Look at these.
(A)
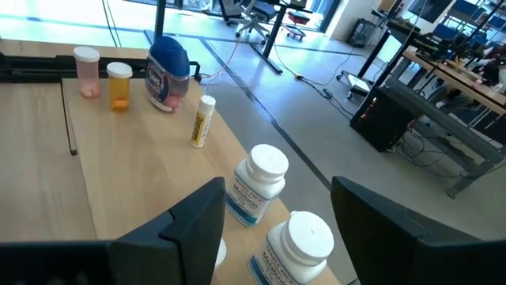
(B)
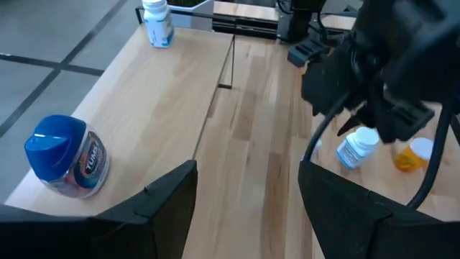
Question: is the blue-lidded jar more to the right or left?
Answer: Left.

